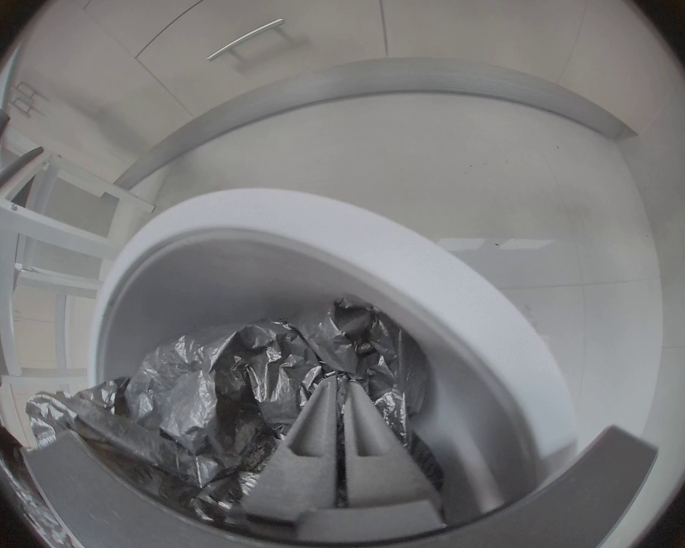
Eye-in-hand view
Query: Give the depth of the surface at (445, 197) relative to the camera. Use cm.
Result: 28.4 cm
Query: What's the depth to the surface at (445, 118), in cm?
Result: 31.4 cm
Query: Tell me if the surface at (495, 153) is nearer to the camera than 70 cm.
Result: Yes
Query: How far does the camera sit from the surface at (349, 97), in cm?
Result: 37.6 cm
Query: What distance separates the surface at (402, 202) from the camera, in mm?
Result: 297 mm
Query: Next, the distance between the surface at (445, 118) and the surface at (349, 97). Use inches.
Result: 9.0 in
